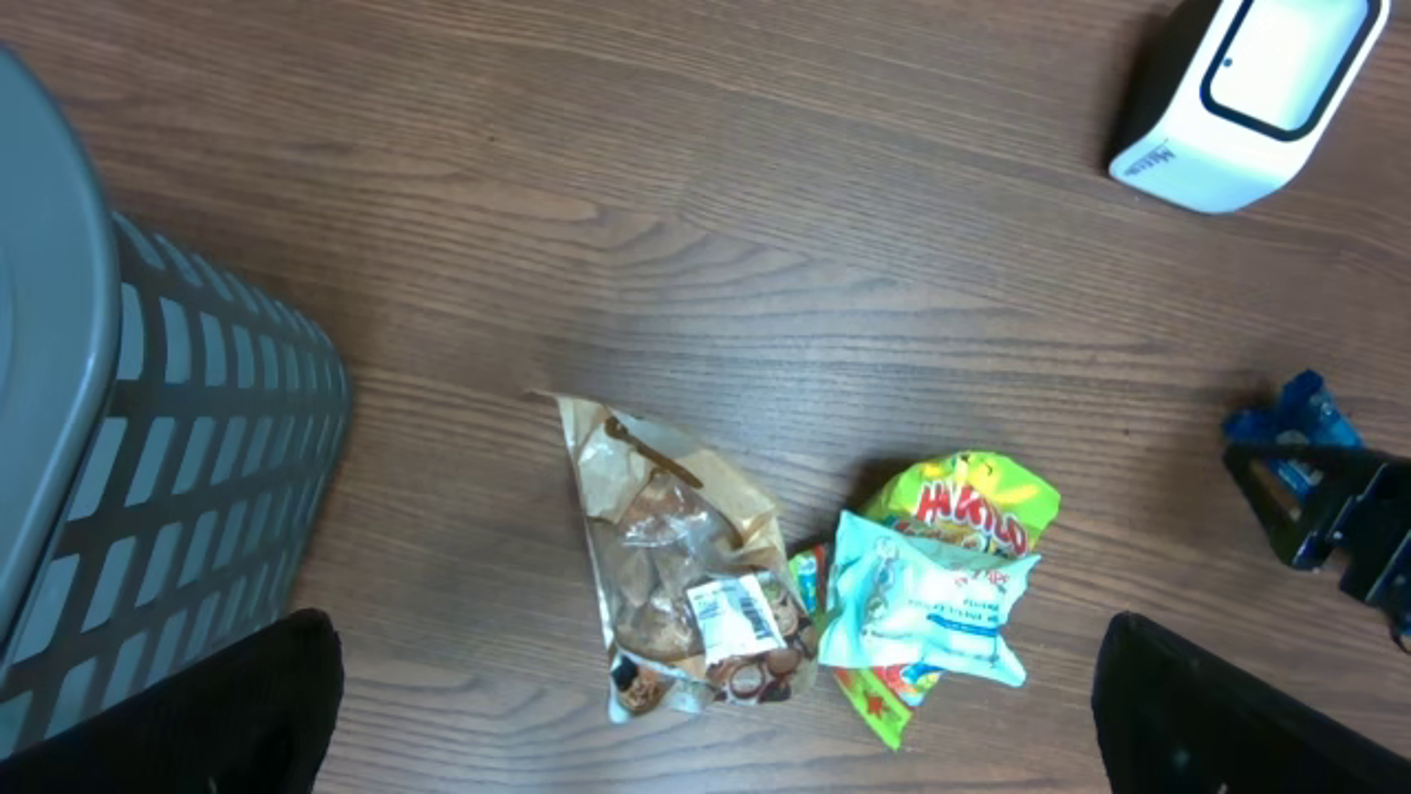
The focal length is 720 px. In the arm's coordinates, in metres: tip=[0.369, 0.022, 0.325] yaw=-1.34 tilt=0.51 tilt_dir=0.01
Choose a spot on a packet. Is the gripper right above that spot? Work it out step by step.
Packet: at (708, 625)
Spot straight below the gripper: (640, 482)
Error right in the picture ~ 0.035 m
Error up in the picture ~ -0.071 m
Picture right, in the arm's axes = (cos(yaw), sin(yaw)) = (cos(-1.34), sin(-1.34)) = (0.229, -0.973)
Picture up, in the arm's axes = (-sin(yaw), cos(yaw)) = (0.973, 0.229)
Move = error right * picture right + error up * picture up = 0.035 * (0.229, -0.973) + (-0.071) * (0.973, 0.229) = (-0.061, -0.050) m
New position = tip + move = (0.369, 0.022) + (-0.061, -0.050) = (0.308, -0.028) m
Length of the move = sqrt((-0.061)**2 + (-0.050)**2) = 0.079 m
Lined up (within 0.02 m)? 0.079 >= 0.02, so no
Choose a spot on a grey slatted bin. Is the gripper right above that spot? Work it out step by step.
Grey slatted bin: at (173, 382)
Spot straight below the gripper: (640, 482)
Error right in the picture ~ -0.136 m
Error up in the picture ~ 0.041 m
Picture right, in the arm's axes = (cos(yaw), sin(yaw)) = (cos(-1.34), sin(-1.34)) = (0.229, -0.973)
Picture up, in the arm's axes = (-sin(yaw), cos(yaw)) = (0.973, 0.229)
Move = error right * picture right + error up * picture up = -0.136 * (0.229, -0.973) + 0.041 * (0.973, 0.229) = (0.009, 0.142) m
New position = tip + move = (0.369, 0.022) + (0.009, 0.142) = (0.378, 0.164) m
Length of the move = sqrt(0.009**2 + 0.142**2) = 0.142 m
Lined up (within 0.02 m)? 0.142 >= 0.02, so no
